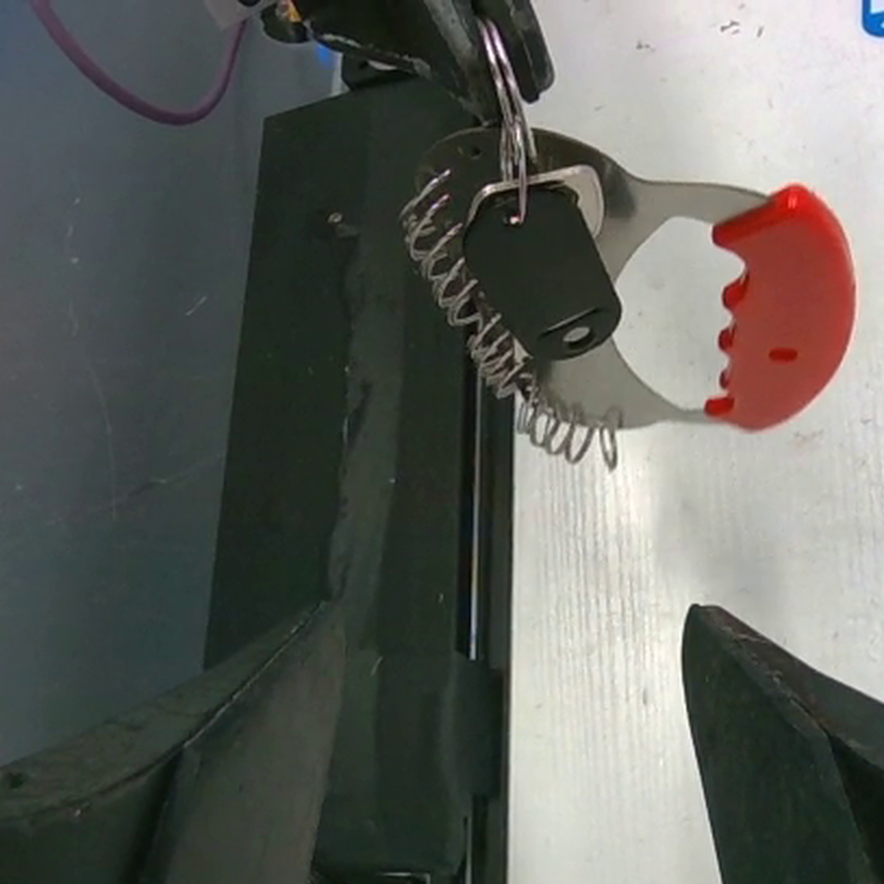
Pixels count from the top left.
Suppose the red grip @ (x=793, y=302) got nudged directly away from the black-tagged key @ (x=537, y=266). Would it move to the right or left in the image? right
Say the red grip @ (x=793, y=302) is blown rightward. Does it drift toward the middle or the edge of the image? the edge
